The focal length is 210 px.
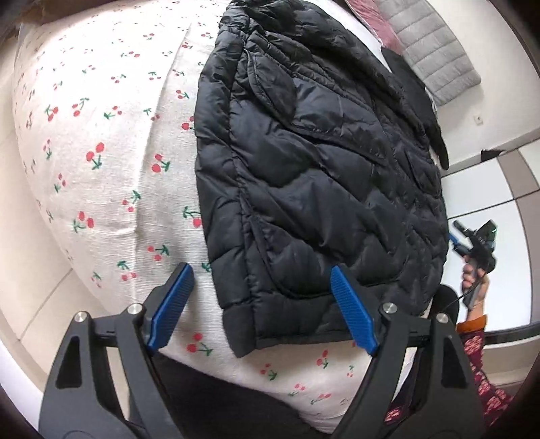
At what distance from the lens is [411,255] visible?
20.8cm

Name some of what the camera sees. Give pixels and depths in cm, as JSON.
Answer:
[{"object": "cherry-print bed", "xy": [101, 176], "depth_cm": 9.0}, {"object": "black puffer jacket", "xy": [321, 189], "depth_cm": 14.0}]

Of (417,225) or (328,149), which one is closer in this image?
(328,149)

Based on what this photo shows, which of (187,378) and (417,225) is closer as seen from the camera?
(187,378)

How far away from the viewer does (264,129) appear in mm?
139

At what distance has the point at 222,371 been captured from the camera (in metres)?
0.097

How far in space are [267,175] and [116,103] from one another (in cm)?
12.1

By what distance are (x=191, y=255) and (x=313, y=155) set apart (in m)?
0.112

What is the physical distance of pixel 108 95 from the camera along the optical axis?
0.102m

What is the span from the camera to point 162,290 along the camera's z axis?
8.0 centimetres

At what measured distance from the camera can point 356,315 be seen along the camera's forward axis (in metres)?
0.073

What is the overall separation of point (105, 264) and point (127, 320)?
4.3 centimetres

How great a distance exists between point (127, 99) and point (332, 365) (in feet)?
0.870

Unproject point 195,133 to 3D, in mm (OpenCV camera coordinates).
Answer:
(-44, -52, 123)

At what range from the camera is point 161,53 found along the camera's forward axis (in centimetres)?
13.1

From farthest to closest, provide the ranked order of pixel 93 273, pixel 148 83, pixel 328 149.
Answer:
pixel 328 149 > pixel 148 83 > pixel 93 273

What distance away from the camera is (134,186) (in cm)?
9.9

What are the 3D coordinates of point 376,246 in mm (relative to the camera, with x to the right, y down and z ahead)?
(101, 30, 165)
